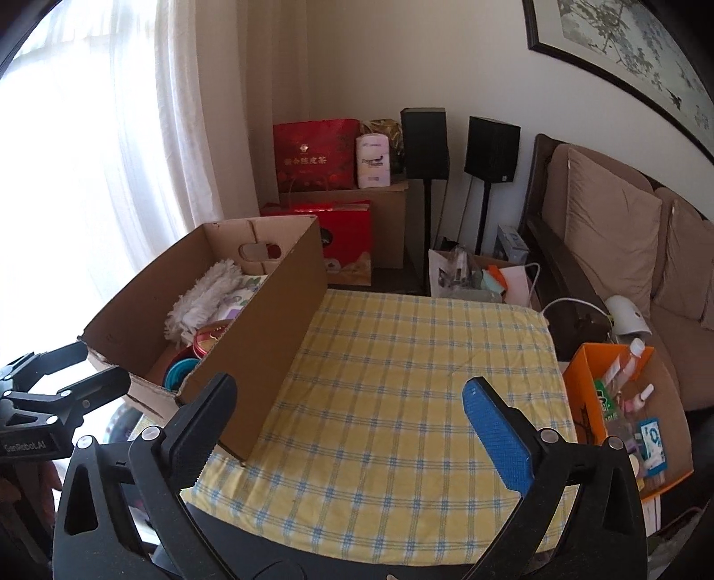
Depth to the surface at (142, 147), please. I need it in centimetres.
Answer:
35.0 cm
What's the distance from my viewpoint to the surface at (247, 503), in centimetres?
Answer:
21.1 cm
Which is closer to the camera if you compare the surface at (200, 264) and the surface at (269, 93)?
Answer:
The surface at (200, 264)
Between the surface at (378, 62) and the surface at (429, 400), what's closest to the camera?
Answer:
The surface at (429, 400)
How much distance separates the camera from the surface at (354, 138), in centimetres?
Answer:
67.9 cm
